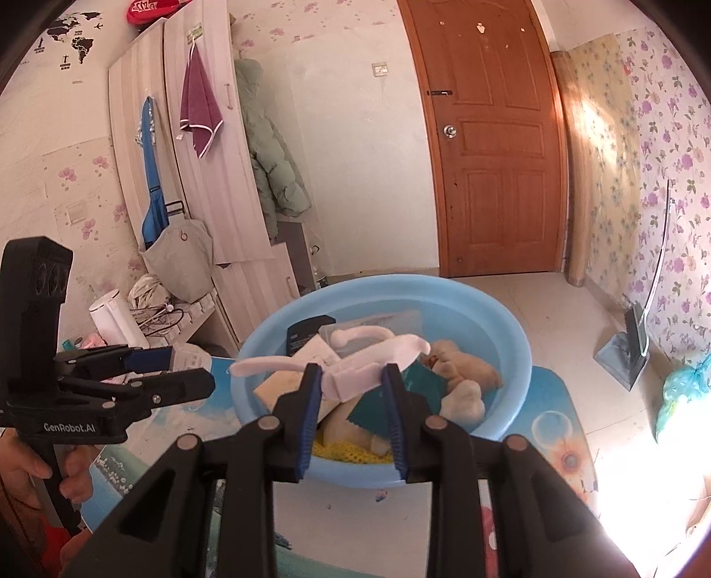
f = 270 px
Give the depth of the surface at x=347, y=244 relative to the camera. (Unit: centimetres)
About 163.3 cm

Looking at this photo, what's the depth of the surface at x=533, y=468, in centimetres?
About 5.1 cm

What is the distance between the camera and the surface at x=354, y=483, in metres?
About 0.120 m

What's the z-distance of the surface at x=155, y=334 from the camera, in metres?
About 0.756 m

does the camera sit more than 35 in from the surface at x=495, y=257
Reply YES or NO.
YES

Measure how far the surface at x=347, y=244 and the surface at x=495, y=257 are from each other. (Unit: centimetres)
About 93.0 cm

